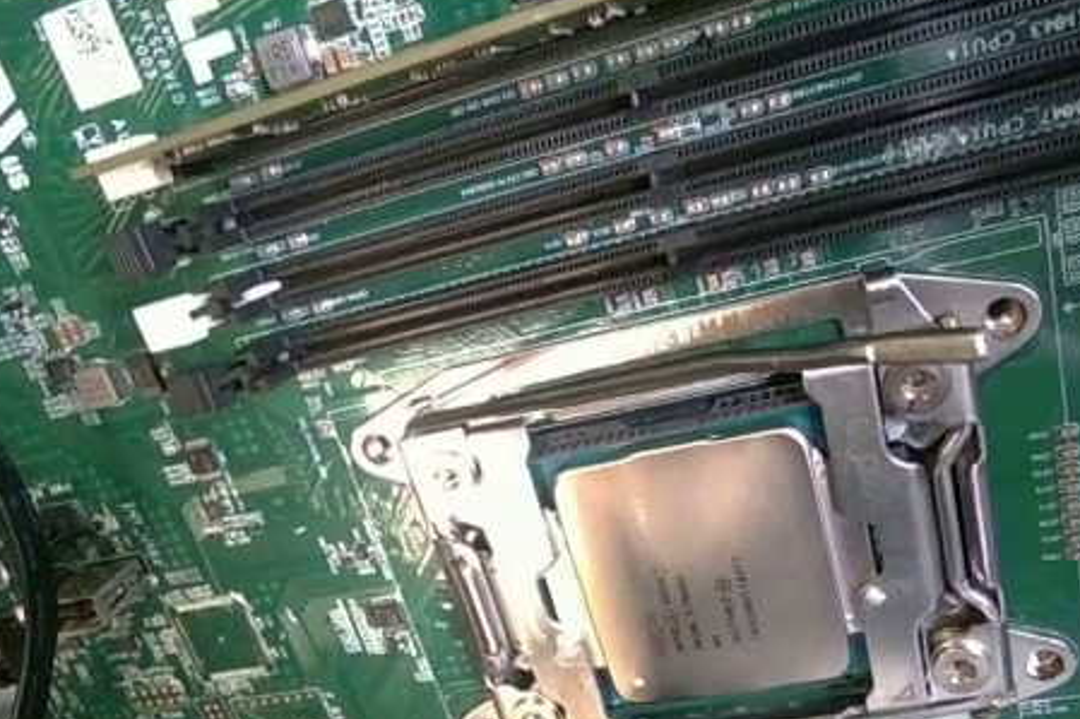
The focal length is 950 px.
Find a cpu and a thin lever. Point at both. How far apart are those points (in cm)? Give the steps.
Cpu: at (703, 559), depth ≈ 14.0 cm
Thin lever: at (770, 359), depth ≈ 13.0 cm
Gap in the image plane ≈ 2.9 cm
Depth gap = 14.0 − 13.0 = 1.0 cm
Straight-line distance = √(gap in the image plane² + depth gap²) = √(2.9² + 1.0²) = 3.1 cm
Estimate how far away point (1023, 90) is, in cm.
11.3
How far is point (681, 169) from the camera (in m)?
0.12
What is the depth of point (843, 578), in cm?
13.8
